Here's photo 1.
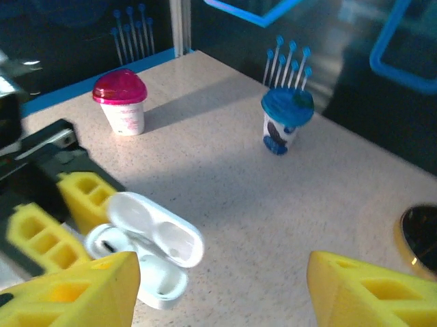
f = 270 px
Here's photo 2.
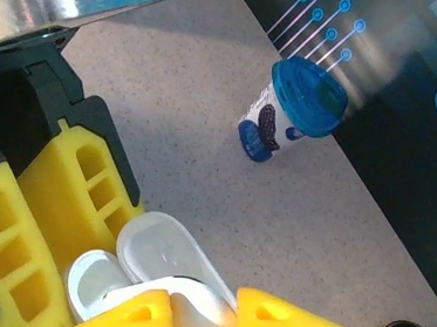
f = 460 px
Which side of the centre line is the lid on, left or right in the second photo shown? right
